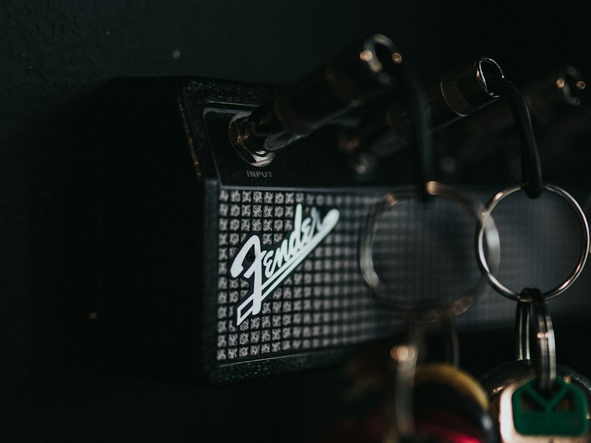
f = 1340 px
How far is the spot at pixel (17, 166) from where the picture was taken? Tell me briefly.
=> 0.32 m, roughly.
If I'm looking through this camera, how far away is the green plastic tag at (550, 410)? Tell me briefly.
=> 0.29 m, roughly.
Tell me the distance from the viewpoint to the small key ring at (427, 306). Tell me briefly.
=> Maybe 0.28 m.
If I'm looking through this camera, how far away is the spot at pixel (26, 70)? Tell me briefly.
=> 0.32 m, roughly.
Could you estimate how far the spot at pixel (425, 434) is from the camera? Tell me briefly.
=> Around 0.26 m.
Can you measure the small key ring at (427, 306) to the green plastic tag at (550, 410)? Tell me briefly.
=> My estimate is 0.04 m.
